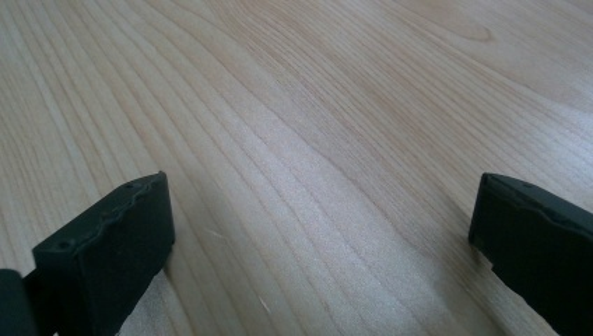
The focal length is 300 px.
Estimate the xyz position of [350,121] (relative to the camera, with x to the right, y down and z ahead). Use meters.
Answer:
(0.021, -0.018, 0.115)

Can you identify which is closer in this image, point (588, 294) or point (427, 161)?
point (588, 294)

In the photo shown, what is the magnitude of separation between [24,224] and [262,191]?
77mm

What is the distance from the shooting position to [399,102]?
11.8cm

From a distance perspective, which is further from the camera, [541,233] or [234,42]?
[234,42]

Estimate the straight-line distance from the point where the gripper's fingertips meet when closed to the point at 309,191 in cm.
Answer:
1.1

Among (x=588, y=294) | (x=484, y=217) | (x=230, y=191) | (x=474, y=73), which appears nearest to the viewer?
(x=588, y=294)

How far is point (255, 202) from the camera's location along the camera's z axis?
100 mm

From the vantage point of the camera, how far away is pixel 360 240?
3.73 inches

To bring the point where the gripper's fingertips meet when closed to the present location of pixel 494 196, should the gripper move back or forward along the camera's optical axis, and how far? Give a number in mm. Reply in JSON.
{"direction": "back", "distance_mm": 38}

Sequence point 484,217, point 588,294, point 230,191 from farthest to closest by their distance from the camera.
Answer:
point 230,191 > point 484,217 > point 588,294

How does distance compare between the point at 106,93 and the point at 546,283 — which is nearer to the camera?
the point at 546,283

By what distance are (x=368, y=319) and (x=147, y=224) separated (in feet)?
0.211

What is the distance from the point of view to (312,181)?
10.4cm

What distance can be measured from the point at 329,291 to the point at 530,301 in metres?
0.048

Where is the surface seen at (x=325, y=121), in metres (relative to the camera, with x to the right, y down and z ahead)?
(0.012, -0.018, 0.115)

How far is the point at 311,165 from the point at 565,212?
0.222ft

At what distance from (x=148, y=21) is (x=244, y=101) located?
0.220 feet

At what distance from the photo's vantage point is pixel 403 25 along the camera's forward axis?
138 millimetres

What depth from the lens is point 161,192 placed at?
78 mm

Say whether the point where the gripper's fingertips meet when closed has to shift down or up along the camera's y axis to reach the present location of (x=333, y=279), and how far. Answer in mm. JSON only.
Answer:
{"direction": "down", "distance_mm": 24}

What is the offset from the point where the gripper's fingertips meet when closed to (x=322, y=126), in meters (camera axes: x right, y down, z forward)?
(0.001, -0.024, 0.001)

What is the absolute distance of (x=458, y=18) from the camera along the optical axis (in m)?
0.140

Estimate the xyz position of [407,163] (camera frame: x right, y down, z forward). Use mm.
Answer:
(40, -2, 107)

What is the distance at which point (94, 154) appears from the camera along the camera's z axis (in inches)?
4.28

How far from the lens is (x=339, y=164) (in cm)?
10.7
